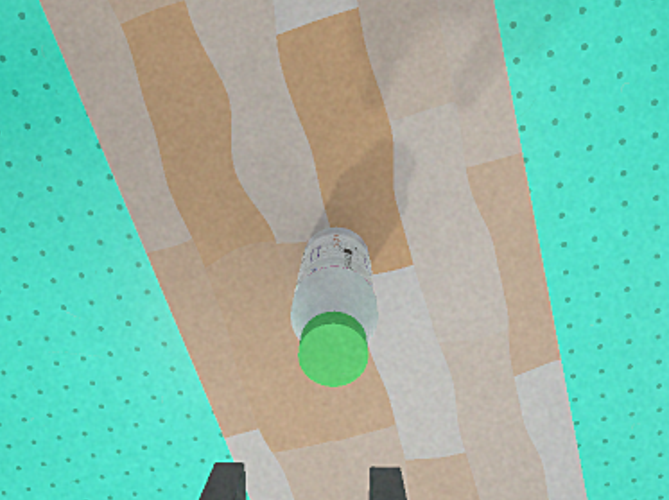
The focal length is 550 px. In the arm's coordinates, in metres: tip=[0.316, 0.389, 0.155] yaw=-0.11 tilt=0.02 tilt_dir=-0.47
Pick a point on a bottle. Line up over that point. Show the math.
Bottle: at (334, 307)
Going straight down, the gripper lands at: (318, 356)
Gap right in the image ≈ 0.006 m
Gap up in the image ≈ 0.015 m
Image right, in the arm's axes = (cos(yaw), sin(yaw)) = (cos(-0.11), sin(-0.11)) = (0.994, -0.110)
Image up, in the arm's axes = (-sin(yaw), cos(yaw)) = (0.110, 0.994)
Move = gap right × image right + gap up × image up = 0.006 × (0.994, -0.110) + 0.015 × (0.110, 0.994) = (0.008, 0.014) m
Goal = tip + move = (0.316, 0.389) + (0.008, 0.014) = (0.324, 0.403) m
Length of the move = √(0.008² + 0.014²) = 0.016 m
Already lined up (within 0.02 m)? 0.016 < 0.02, so yes
